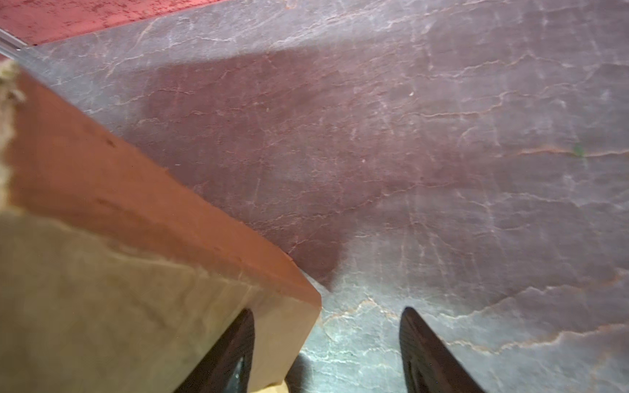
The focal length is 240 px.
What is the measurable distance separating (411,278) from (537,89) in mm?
144

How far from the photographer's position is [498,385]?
13.0cm

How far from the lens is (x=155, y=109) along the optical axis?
303 millimetres

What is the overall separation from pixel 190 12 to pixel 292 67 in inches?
8.33

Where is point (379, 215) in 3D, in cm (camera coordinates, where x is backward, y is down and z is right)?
(-17.3, 1.2, 4.7)

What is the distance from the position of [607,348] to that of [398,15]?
248mm

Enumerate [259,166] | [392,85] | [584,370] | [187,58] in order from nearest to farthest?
1. [584,370]
2. [392,85]
3. [259,166]
4. [187,58]

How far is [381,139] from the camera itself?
18.6 cm

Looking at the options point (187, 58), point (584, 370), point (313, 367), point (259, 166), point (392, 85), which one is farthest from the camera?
point (187, 58)

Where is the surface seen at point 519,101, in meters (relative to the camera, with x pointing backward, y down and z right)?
(-0.156, -0.060, 0.138)

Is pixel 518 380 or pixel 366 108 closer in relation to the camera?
pixel 518 380

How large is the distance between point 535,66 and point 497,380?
0.185m

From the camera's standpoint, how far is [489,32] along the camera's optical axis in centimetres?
17.5

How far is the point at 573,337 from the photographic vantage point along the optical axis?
4.84 inches

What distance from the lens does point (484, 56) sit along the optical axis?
17.2cm

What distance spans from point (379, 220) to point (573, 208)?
10.8 centimetres

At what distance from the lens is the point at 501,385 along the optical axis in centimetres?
12.9

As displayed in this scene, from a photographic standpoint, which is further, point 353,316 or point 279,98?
point 279,98

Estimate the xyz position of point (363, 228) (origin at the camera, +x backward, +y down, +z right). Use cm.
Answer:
(-17.6, 2.1, 3.5)

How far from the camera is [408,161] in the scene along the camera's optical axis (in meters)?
0.175

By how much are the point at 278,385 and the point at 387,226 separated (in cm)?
11.4

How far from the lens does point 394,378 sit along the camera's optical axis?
14.8 centimetres

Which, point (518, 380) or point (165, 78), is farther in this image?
point (165, 78)
